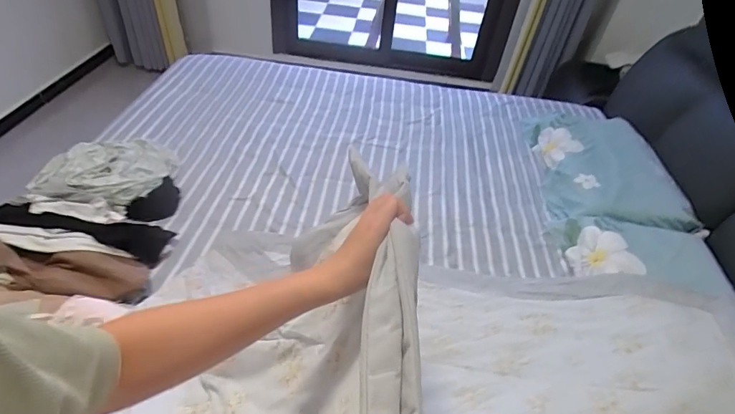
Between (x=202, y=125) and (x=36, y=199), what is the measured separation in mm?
655

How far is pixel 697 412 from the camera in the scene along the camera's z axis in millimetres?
814

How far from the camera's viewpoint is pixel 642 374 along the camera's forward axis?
0.856 m

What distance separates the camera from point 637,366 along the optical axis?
34.30 inches

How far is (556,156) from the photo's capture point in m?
1.505

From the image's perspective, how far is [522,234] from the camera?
132.0 centimetres

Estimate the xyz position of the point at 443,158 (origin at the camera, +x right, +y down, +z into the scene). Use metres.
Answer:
(0.294, -0.188, 1.630)

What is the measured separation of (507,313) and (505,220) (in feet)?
1.353

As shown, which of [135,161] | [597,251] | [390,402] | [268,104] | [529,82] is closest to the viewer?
[390,402]

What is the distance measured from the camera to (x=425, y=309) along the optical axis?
3.397ft

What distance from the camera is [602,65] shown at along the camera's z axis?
231.7 cm

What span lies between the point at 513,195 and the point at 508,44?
159.5cm

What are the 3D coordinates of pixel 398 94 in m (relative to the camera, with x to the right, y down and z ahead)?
(0.140, -0.505, 1.886)

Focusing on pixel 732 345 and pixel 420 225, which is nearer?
pixel 732 345

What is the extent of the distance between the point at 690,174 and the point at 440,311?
101.4 cm

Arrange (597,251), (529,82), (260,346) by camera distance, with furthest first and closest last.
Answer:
(529,82), (597,251), (260,346)

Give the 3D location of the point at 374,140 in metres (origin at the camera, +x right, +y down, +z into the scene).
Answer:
(0.026, -0.256, 1.619)

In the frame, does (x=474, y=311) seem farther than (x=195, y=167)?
No

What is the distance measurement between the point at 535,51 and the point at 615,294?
1.795m

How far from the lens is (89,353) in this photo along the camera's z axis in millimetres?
298

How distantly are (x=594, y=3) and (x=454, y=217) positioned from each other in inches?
66.36

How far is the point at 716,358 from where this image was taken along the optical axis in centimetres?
88.8

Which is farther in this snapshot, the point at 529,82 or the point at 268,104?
the point at 529,82
